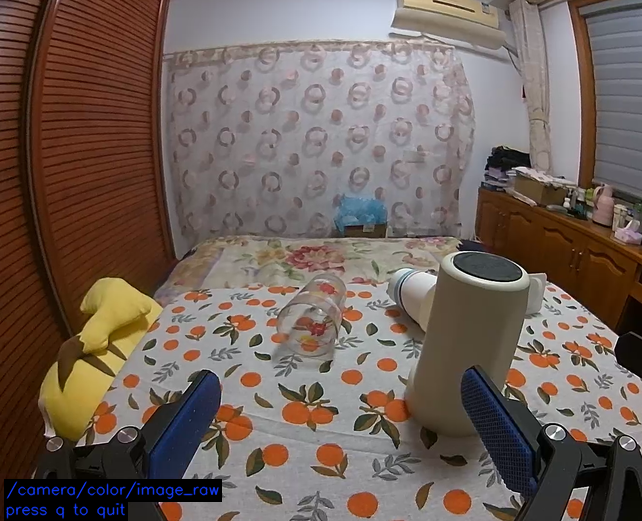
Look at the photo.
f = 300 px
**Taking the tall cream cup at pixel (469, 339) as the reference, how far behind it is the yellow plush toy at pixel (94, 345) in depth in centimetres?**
around 23.6 cm

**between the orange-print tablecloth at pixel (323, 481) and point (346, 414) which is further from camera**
point (346, 414)

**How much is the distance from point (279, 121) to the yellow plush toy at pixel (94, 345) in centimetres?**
around 194.5 cm

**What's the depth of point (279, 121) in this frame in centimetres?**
around 198.3 cm

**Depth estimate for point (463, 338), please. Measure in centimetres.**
around 17.7 cm

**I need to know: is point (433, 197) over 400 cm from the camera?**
no

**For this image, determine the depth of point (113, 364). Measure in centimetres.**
around 42.8 cm

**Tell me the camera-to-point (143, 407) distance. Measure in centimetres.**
around 23.1 cm

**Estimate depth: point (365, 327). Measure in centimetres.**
around 36.1 cm

